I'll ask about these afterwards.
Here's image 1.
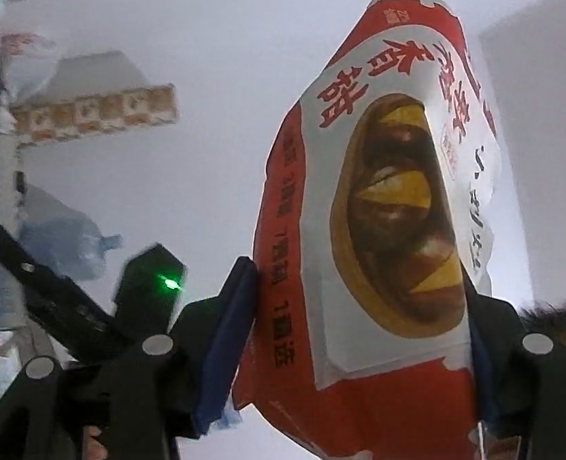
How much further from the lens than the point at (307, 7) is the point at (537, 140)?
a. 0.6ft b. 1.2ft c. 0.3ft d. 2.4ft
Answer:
b. 1.2ft
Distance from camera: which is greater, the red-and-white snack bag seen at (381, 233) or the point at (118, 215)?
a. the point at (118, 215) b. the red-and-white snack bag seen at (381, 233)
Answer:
a. the point at (118, 215)
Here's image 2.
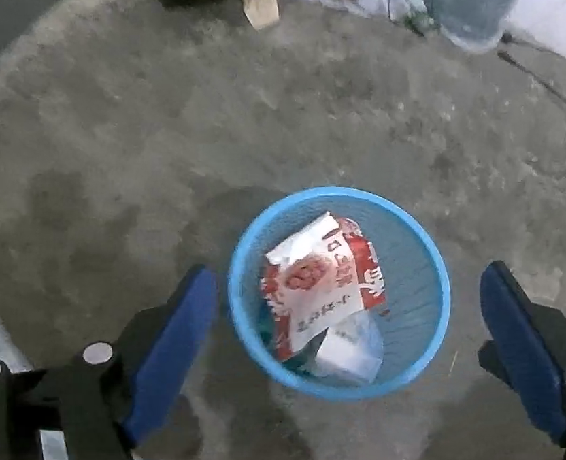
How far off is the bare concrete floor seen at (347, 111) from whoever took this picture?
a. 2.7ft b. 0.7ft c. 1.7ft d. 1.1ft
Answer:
a. 2.7ft
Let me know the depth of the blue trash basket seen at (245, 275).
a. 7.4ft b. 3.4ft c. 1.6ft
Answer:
c. 1.6ft
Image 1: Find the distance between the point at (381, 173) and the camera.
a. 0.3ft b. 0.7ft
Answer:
a. 0.3ft
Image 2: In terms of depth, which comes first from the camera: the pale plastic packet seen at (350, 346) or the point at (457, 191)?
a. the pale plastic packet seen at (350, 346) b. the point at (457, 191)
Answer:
a. the pale plastic packet seen at (350, 346)
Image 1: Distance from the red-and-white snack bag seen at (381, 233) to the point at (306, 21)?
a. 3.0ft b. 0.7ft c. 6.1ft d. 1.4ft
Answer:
c. 6.1ft
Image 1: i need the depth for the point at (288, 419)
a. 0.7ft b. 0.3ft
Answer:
b. 0.3ft
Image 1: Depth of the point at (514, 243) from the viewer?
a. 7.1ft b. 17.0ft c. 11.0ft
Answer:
a. 7.1ft
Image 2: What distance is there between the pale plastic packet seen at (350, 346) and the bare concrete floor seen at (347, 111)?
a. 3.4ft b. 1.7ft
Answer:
b. 1.7ft
